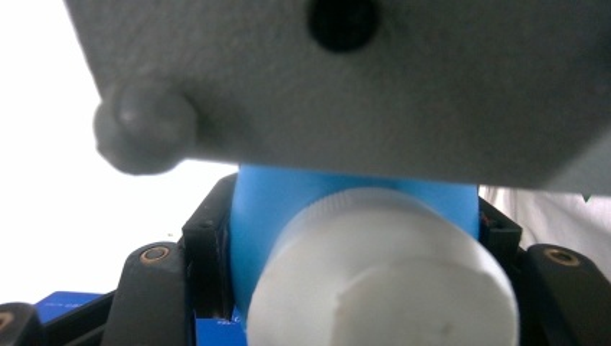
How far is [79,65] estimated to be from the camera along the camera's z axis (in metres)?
0.312

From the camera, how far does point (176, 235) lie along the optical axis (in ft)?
1.108

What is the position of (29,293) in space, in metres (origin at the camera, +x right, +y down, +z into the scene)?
(-0.311, 0.135, 0.349)

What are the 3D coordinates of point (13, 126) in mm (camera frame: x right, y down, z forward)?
(-302, -49, 321)

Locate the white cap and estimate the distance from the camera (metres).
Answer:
(382,274), 0.051 metres

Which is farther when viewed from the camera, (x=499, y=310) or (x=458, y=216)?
(x=458, y=216)

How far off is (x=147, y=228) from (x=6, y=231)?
15.4 centimetres

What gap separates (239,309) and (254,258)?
0.60 inches

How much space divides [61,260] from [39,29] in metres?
0.241

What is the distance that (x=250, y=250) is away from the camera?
0.073 meters

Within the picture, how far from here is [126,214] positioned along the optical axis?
33.5 cm

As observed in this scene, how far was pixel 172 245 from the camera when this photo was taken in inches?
2.97

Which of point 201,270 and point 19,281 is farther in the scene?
point 19,281

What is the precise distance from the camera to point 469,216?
74mm

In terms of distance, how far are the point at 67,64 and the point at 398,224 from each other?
15.00 inches

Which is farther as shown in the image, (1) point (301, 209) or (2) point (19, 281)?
(2) point (19, 281)

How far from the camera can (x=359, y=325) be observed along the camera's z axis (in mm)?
50

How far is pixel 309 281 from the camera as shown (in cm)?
5.3
